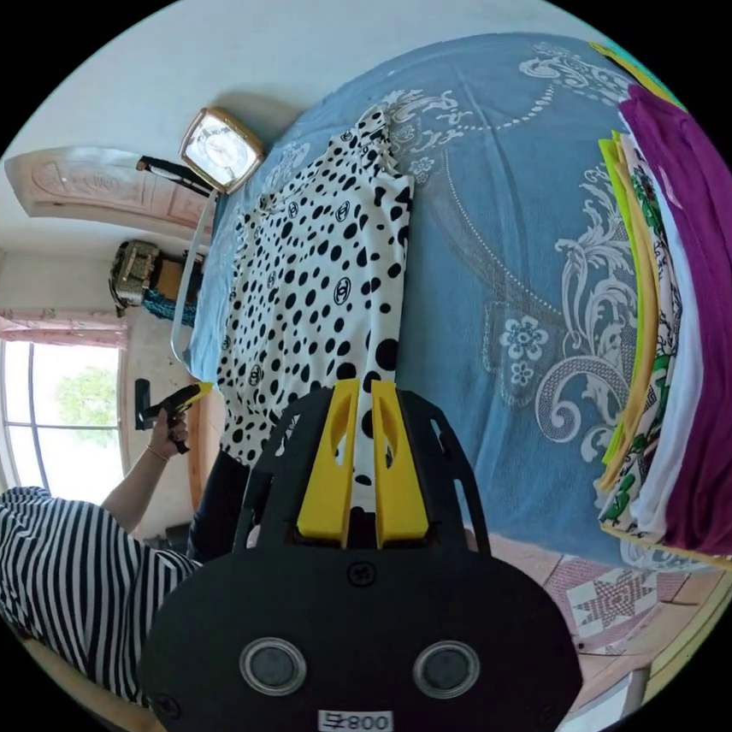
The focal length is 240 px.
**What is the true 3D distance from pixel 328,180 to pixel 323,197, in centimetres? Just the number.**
4.9

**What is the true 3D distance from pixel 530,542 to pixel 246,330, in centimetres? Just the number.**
63.9

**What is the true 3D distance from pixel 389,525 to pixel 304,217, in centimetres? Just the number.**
54.4

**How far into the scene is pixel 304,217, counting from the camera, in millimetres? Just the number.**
445

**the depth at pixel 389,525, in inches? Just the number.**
2.2

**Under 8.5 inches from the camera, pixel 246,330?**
no

